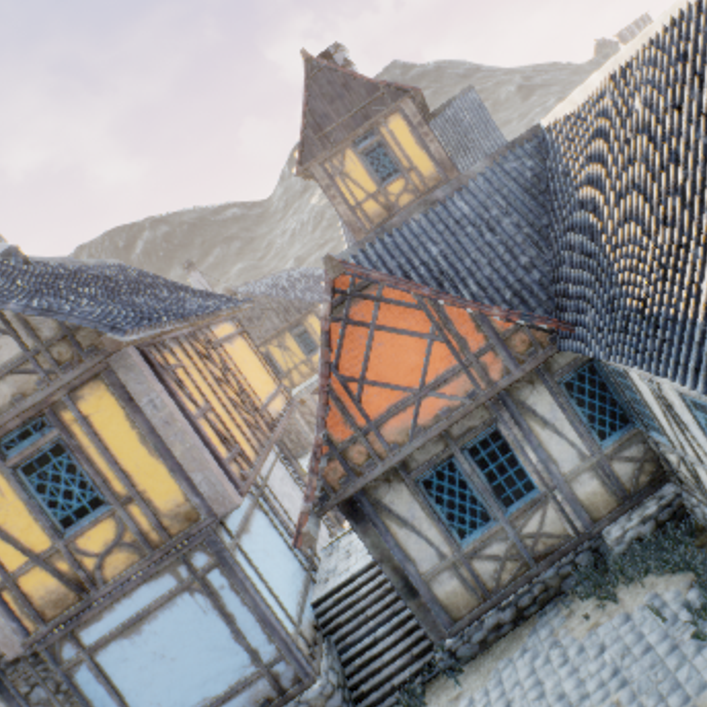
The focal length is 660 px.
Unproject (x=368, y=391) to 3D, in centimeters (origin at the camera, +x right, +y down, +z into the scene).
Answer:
(30, 50, 982)

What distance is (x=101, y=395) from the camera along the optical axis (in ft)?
35.3

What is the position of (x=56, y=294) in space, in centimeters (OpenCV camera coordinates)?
(-474, -105, 1146)

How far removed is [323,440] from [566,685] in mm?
4492

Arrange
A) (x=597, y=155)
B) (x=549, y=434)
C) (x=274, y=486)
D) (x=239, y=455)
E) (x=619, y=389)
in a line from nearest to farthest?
(x=597, y=155)
(x=619, y=389)
(x=549, y=434)
(x=239, y=455)
(x=274, y=486)

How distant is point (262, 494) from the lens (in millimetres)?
13856

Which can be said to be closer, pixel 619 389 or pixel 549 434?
pixel 619 389

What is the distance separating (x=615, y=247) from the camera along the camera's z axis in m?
7.66

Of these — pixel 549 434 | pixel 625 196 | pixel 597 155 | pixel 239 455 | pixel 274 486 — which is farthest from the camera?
pixel 274 486

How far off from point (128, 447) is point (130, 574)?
1.94m

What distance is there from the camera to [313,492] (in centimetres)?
932

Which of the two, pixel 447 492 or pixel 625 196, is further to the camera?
pixel 447 492

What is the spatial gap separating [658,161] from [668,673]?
5.98m

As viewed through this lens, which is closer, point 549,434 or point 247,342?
point 549,434

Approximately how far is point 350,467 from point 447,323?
8.32 ft

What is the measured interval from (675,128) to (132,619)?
33.8ft

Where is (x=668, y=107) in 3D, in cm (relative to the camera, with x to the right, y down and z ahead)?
(328, -255, 621)

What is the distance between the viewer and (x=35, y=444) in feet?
35.6

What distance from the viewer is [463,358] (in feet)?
31.9

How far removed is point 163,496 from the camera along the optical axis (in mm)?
10935

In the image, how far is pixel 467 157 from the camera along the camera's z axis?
25.0 meters

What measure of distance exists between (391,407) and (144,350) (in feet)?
13.5

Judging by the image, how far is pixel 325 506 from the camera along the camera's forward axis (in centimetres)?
999
